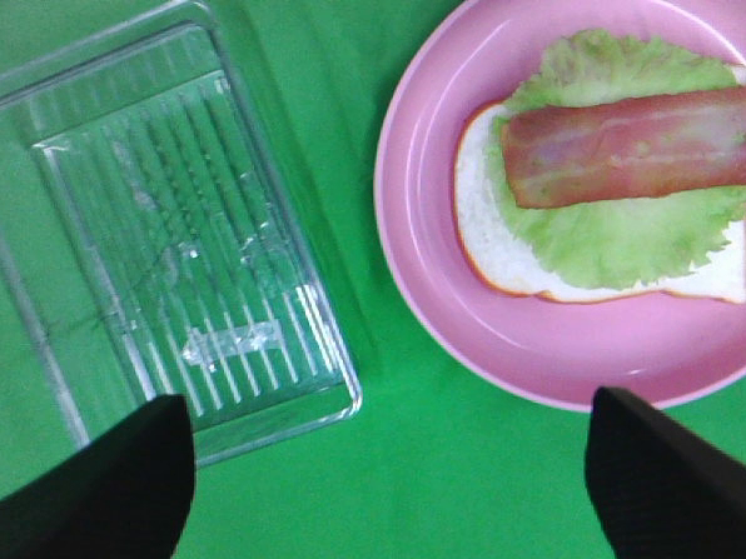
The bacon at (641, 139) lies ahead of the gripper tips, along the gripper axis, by 17.5 centimetres.
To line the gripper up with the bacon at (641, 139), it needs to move 11.4 centimetres to the right.
